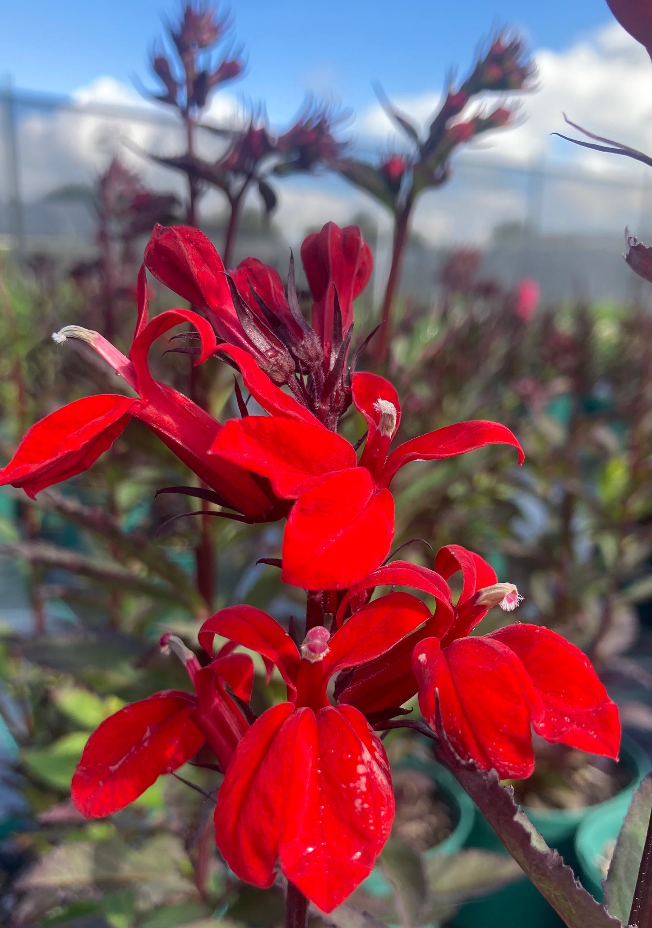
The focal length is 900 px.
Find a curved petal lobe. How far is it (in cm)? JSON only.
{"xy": [478, 702], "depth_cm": 12.9}
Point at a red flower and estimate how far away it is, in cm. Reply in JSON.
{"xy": [311, 757], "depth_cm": 12.9}
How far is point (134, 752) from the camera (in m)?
0.145
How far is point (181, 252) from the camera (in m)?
0.140
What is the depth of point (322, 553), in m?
0.122
